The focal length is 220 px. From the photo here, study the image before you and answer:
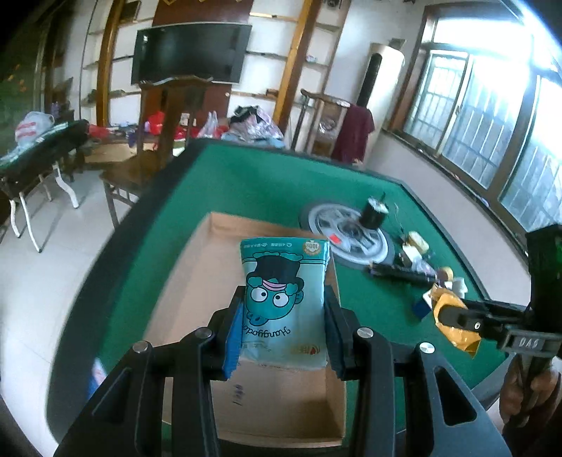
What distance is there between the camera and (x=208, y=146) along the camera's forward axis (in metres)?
0.633

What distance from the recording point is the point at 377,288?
33.7 cm

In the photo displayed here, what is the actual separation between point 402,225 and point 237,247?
0.455m

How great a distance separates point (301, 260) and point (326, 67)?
228.5 cm

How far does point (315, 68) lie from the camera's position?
5.363ft

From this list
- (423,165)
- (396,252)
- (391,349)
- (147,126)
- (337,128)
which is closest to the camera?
(391,349)

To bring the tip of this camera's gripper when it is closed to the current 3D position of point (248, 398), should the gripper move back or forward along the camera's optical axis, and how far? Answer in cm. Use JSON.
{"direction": "forward", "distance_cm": 4.3}

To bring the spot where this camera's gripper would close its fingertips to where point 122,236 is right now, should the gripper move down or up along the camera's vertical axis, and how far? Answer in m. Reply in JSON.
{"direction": "up", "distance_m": 0.039}

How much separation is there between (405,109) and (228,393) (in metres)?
2.410

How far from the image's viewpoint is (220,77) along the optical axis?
5.182 ft

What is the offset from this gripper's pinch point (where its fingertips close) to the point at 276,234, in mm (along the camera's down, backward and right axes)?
(-41, -216, -8)

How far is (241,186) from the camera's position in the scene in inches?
18.93

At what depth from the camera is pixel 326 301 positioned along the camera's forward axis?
0.104 m

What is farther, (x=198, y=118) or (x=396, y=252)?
(x=198, y=118)

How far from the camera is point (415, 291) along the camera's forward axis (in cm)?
34.9

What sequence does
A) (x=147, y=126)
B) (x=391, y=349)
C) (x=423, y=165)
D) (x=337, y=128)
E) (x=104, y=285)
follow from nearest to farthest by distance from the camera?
1. (x=391, y=349)
2. (x=104, y=285)
3. (x=337, y=128)
4. (x=423, y=165)
5. (x=147, y=126)

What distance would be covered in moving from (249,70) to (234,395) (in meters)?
2.354

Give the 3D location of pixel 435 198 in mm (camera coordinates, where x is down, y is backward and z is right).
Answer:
(-295, -1278, 1131)

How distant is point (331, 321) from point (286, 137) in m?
2.312

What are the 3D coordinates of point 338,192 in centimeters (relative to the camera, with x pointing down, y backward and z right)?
(-12.6, -57.2, 15.6)

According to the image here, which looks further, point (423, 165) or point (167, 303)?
point (423, 165)

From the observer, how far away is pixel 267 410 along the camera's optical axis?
16.8 cm

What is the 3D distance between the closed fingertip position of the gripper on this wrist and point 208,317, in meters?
0.147

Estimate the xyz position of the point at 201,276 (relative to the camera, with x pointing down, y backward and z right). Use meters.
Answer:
(0.051, -0.276, -0.109)

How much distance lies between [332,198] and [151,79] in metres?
2.281

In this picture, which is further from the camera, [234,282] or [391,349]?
[234,282]

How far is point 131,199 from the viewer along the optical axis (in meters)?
0.935
